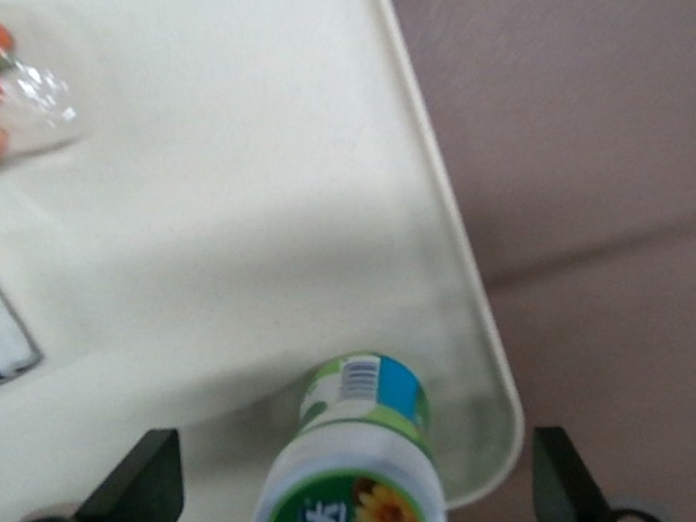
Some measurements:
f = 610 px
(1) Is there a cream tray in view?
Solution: Yep.
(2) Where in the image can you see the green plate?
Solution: I can't answer that: there isn't a green plate in the photo.
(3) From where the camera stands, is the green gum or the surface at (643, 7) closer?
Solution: Closer: the green gum
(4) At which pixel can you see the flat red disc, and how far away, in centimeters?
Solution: I don't see any flat red disc in this image.
